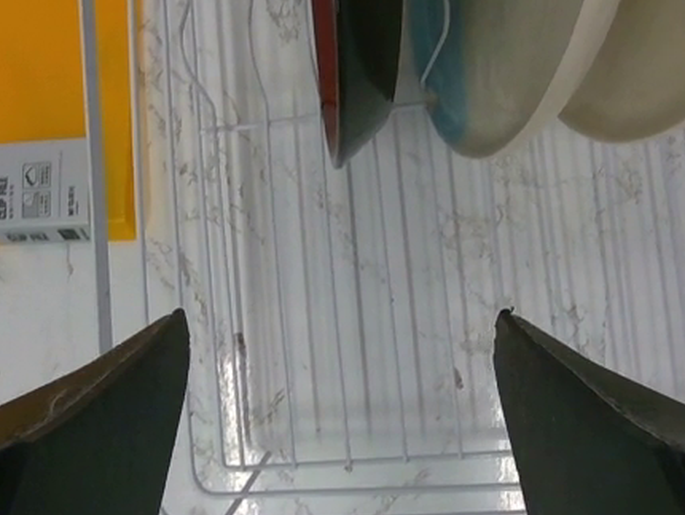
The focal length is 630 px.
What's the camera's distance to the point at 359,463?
Around 0.359 meters.
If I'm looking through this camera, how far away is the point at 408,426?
About 0.356 meters.
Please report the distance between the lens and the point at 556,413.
It's 0.105 meters away.
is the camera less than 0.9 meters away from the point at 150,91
yes
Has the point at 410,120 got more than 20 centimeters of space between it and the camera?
yes
